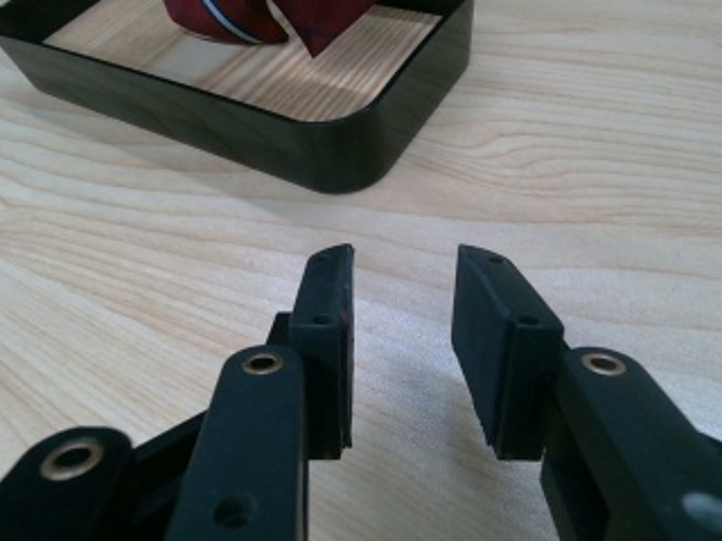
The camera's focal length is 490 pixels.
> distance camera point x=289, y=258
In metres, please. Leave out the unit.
0.153
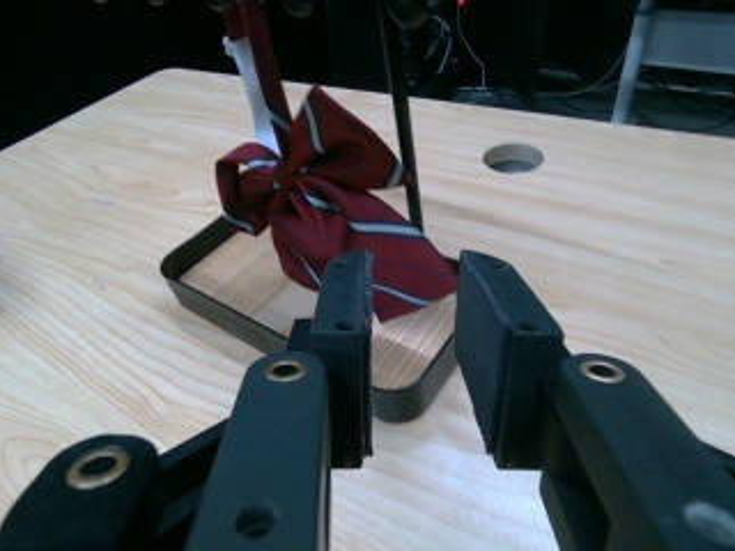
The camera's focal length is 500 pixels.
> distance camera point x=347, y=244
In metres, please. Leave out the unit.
0.248
